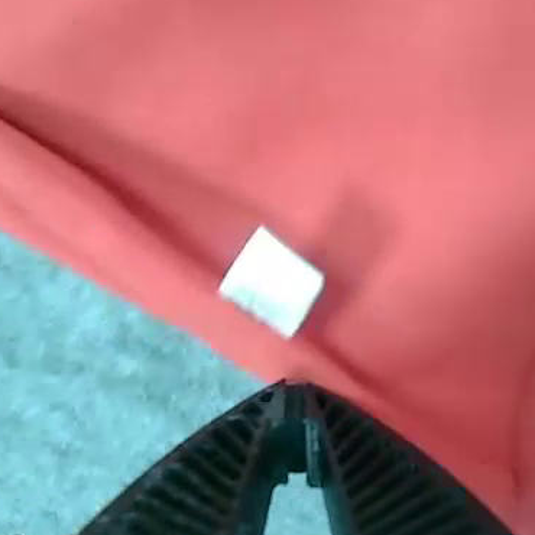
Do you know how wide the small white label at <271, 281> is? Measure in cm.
1.9 cm.
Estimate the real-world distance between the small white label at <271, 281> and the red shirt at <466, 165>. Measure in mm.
46 mm.
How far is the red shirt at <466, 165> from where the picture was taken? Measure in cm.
12.2 cm.
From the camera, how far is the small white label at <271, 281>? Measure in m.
0.138 m.
